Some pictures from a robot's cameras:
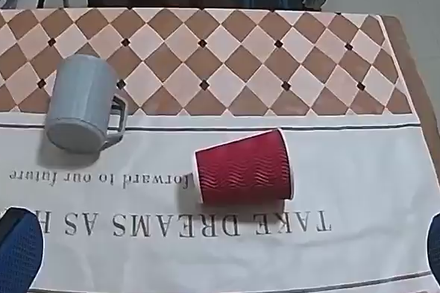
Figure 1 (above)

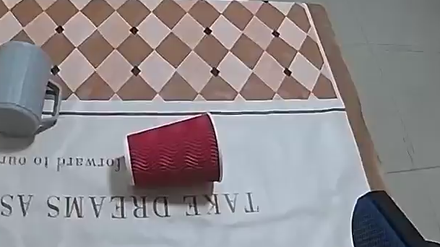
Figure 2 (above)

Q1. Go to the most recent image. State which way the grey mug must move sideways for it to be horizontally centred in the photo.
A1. right

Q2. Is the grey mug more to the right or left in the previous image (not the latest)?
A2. left

